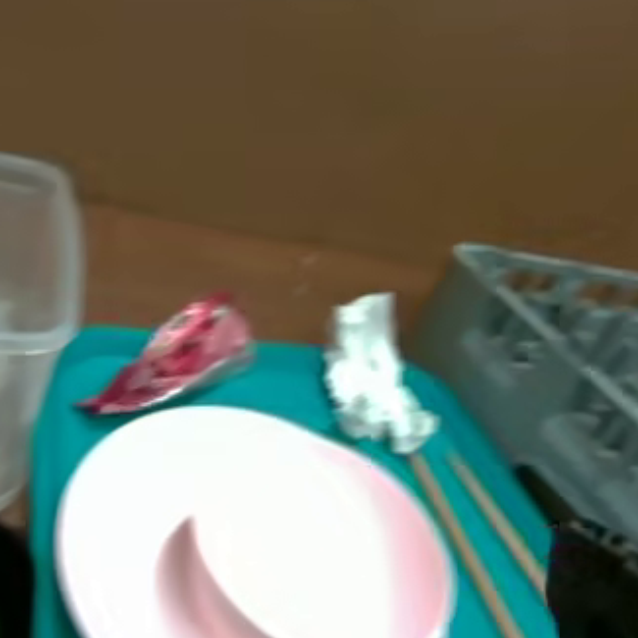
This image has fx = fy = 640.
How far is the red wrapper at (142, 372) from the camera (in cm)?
42.3
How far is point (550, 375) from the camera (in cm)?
41.9
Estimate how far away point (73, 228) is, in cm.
33.2
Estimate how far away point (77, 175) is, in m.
0.60
